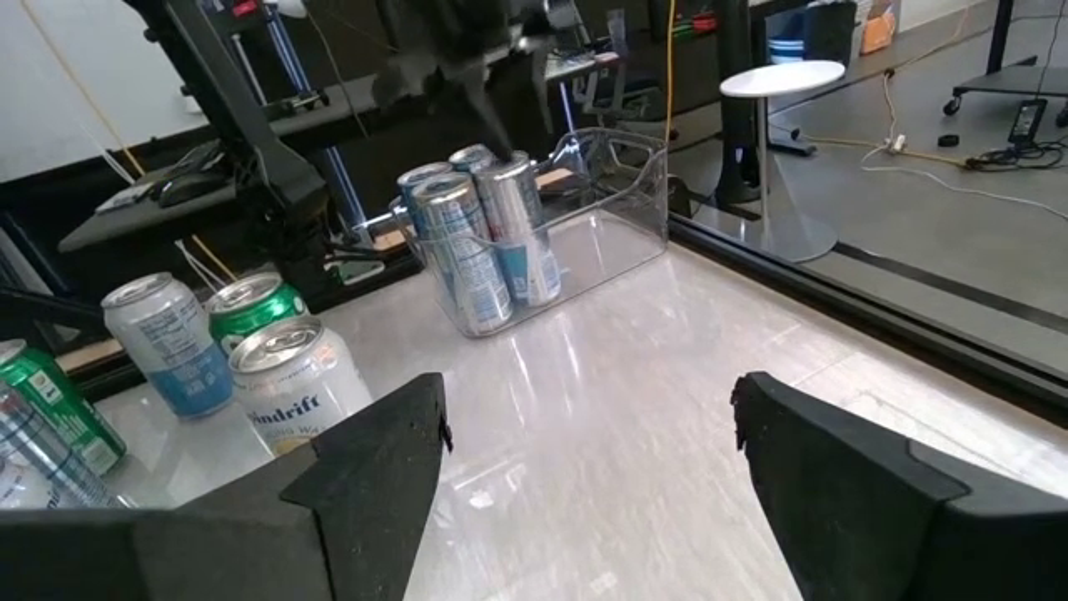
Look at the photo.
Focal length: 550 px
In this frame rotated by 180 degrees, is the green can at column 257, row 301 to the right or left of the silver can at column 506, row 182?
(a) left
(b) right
b
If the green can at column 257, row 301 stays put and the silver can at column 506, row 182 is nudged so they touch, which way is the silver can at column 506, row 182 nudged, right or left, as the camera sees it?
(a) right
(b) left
b
